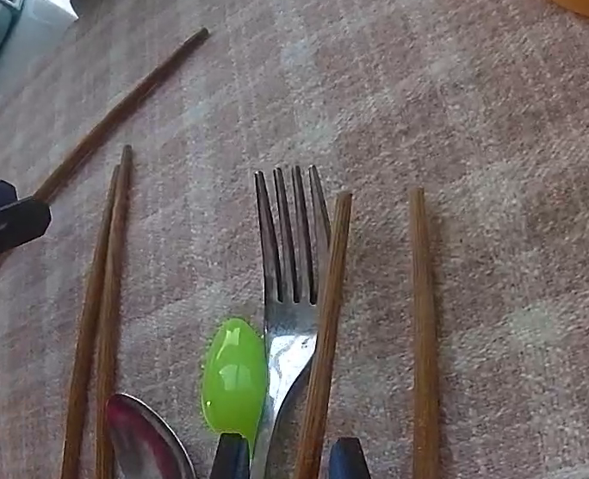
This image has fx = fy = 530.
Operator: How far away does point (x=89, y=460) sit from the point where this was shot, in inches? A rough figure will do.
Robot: ~7 inches
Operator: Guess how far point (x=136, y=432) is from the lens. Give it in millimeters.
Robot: ~155 millimeters
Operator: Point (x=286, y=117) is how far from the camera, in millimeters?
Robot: ~172 millimeters
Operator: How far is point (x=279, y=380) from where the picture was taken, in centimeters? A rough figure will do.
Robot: ~14 centimeters
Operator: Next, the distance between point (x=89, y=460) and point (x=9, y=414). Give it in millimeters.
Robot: ~67 millimeters
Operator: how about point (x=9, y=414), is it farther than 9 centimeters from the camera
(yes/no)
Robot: yes
